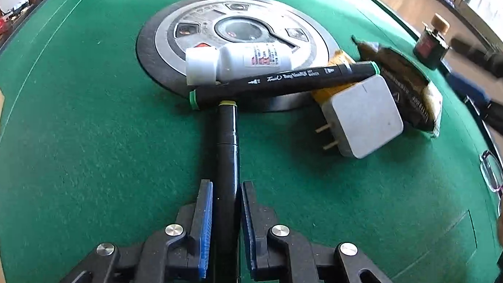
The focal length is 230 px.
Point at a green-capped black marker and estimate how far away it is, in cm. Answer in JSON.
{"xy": [285, 79], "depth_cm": 14.5}
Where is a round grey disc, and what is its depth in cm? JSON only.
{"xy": [191, 18], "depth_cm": 24.3}
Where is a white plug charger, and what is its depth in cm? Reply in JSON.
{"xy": [362, 120], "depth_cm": 12.8}
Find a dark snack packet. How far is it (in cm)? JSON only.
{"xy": [405, 83], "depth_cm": 14.4}
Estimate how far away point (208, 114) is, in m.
0.163
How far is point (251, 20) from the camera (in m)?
0.246
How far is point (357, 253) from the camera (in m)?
0.061
